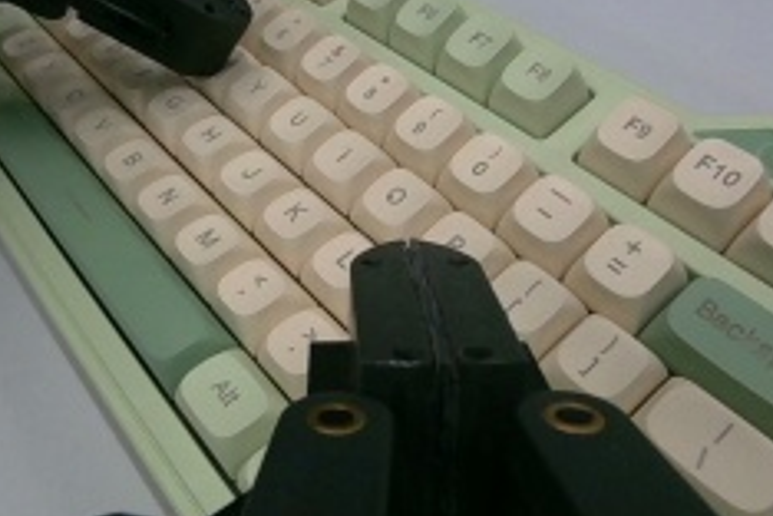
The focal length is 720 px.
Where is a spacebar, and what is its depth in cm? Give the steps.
Location: (173, 332)
Opposite edges: (72, 259), (127, 216)
Span in pixels = sqrt((127 - 72)**2 + (259 - 216)**2) = 70 px
True span ~ 1.6 cm
Distance = focal length * true span / span in pixels = 720 * 1.6 / 70 = 16.5 cm
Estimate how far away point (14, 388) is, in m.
0.18
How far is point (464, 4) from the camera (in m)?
0.19
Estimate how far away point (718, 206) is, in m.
0.14
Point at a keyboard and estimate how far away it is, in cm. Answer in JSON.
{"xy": [741, 286], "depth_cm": 13.7}
